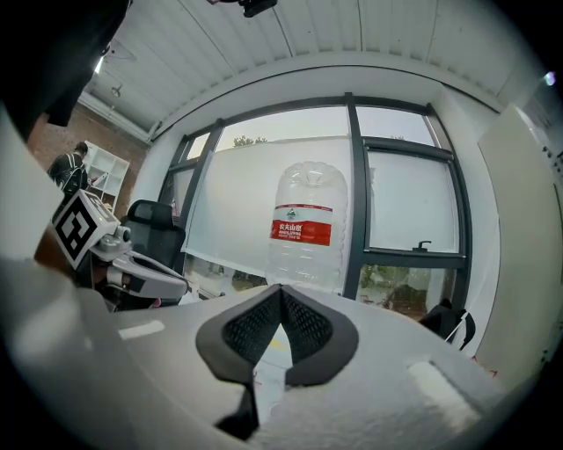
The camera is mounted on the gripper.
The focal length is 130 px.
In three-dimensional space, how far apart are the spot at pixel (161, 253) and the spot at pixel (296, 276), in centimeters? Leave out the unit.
92.7
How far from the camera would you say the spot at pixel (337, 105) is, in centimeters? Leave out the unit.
94.0
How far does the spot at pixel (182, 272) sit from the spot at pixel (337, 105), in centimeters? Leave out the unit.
236.3
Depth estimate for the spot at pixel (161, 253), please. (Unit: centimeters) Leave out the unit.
69.6
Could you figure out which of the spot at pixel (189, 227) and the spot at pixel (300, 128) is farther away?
spot at pixel (189, 227)
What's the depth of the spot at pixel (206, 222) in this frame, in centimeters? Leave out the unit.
120.8
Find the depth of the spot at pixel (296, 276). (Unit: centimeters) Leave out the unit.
30.7
